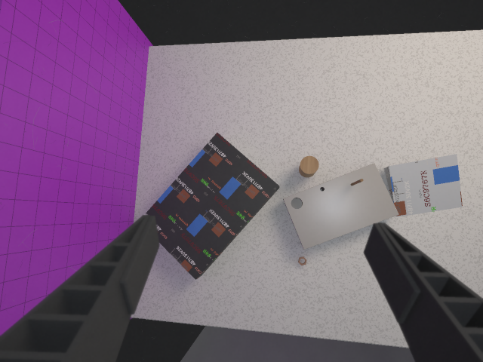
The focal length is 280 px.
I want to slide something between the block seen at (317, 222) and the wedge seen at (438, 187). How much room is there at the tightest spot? 5 mm
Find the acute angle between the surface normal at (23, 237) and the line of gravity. 90 deg
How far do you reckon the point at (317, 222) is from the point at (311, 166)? 92 mm
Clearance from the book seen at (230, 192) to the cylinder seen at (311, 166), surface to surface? 44 mm
